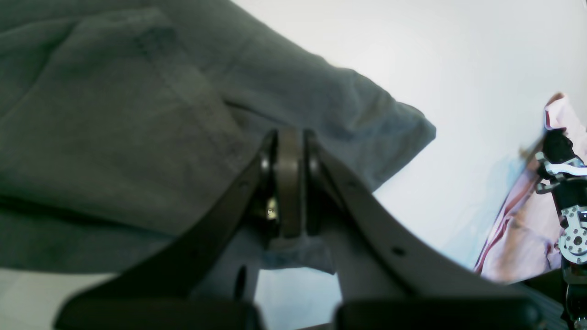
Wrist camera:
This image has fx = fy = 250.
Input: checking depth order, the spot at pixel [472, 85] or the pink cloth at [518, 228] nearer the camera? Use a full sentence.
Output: Looking at the spot at pixel [472, 85] and the pink cloth at [518, 228], what sits nearer the lens is the spot at pixel [472, 85].
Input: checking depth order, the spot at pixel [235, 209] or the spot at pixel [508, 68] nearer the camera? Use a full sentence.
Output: Looking at the spot at pixel [235, 209] and the spot at pixel [508, 68], what sits nearer the lens is the spot at pixel [235, 209].
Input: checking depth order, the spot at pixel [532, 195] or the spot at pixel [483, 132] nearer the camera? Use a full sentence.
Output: Looking at the spot at pixel [532, 195] and the spot at pixel [483, 132], what sits nearer the lens is the spot at pixel [483, 132].
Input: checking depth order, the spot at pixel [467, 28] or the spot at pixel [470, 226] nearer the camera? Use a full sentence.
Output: Looking at the spot at pixel [467, 28] and the spot at pixel [470, 226], what sits nearer the lens is the spot at pixel [467, 28].
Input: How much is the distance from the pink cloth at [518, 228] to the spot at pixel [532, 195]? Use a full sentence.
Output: The Euclidean distance from the pink cloth at [518, 228] to the spot at pixel [532, 195] measures 2.8 inches.
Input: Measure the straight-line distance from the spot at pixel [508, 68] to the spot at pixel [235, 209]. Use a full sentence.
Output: The actual distance between the spot at pixel [508, 68] and the spot at pixel [235, 209] is close to 15.3 inches.
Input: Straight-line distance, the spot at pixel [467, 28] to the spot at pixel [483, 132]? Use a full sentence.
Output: The distance of the spot at pixel [467, 28] from the spot at pixel [483, 132] is about 5.5 inches.
